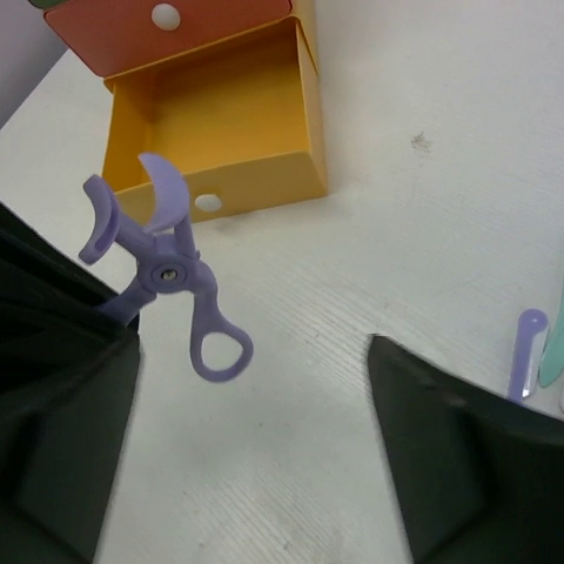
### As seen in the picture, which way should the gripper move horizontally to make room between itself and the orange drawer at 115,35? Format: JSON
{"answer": "right"}

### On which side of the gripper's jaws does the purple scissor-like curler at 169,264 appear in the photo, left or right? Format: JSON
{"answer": "left"}

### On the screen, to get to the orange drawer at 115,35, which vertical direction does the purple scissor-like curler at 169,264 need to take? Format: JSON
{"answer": "up"}

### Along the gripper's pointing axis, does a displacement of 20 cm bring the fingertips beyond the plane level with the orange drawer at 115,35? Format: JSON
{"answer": false}

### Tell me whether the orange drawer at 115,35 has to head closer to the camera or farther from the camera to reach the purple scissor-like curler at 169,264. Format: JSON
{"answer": "closer"}

